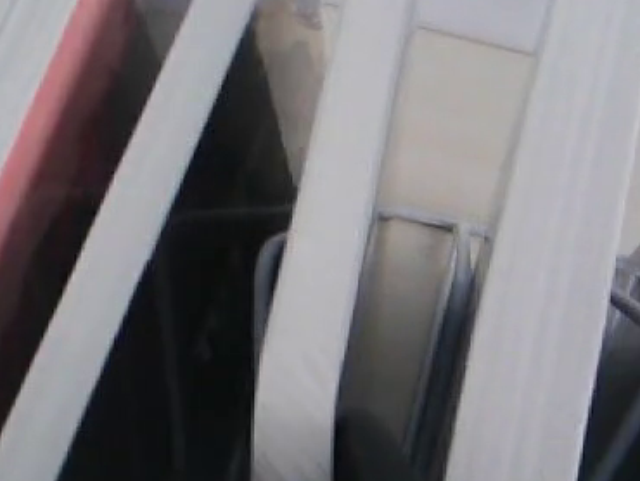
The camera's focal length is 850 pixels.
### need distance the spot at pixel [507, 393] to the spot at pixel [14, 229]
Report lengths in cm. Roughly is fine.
8 centimeters

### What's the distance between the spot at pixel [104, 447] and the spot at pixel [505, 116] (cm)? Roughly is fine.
28 centimeters

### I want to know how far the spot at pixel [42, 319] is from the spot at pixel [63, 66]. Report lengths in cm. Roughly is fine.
5 centimeters

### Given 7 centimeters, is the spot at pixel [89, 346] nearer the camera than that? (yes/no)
no

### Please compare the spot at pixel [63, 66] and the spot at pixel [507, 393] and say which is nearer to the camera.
the spot at pixel [507, 393]

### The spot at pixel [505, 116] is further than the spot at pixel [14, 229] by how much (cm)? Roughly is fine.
24 centimeters

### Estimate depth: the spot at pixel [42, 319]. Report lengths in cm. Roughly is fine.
16 centimeters

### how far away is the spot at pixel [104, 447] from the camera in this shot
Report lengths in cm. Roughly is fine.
14 centimeters

